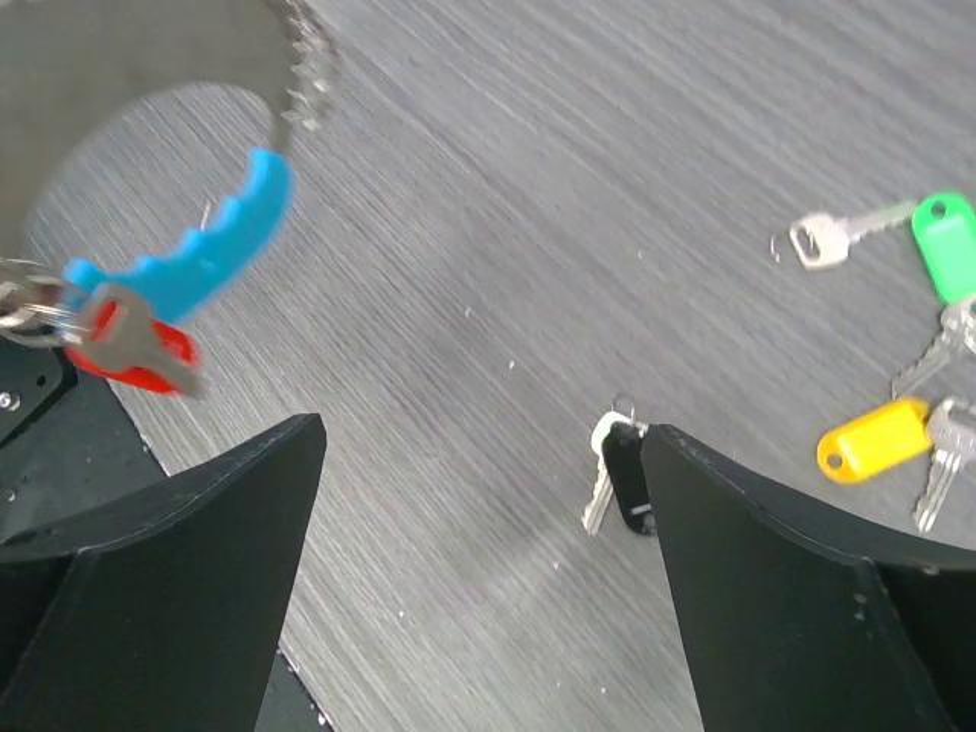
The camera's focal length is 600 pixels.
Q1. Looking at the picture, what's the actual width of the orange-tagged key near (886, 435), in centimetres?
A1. 2.2 cm

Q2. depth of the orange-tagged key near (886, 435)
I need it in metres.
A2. 0.234 m

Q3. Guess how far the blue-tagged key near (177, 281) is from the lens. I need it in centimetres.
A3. 18.2 cm

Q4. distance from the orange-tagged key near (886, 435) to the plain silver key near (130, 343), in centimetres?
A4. 26.7 cm

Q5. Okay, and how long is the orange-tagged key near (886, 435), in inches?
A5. 1.7 in

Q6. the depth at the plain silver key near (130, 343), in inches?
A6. 6.3 in

